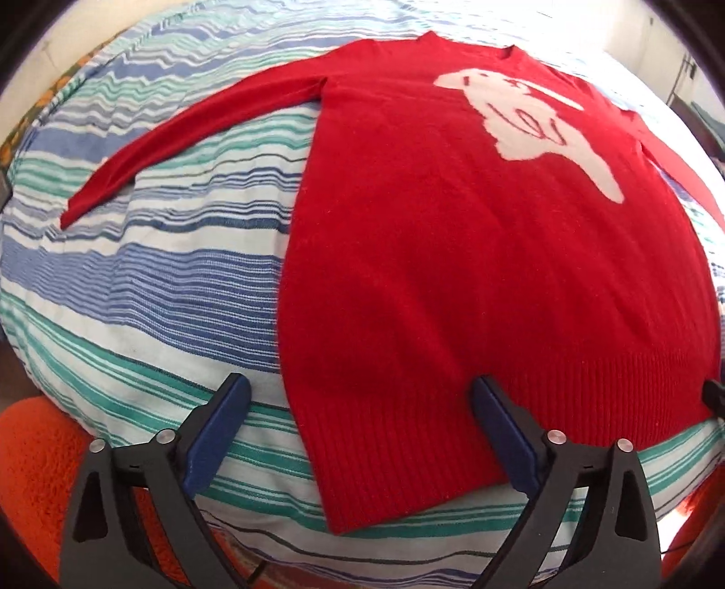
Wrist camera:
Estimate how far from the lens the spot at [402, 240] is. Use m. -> Around 0.115 meters.
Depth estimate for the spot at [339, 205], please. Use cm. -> Around 12.6 centimeters.
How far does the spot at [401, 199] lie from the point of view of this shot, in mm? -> Around 124 millimeters.
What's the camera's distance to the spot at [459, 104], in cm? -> Around 16.6 centimeters.
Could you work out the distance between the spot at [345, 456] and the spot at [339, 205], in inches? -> Around 4.2 inches.
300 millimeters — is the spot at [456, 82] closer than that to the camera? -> Yes.
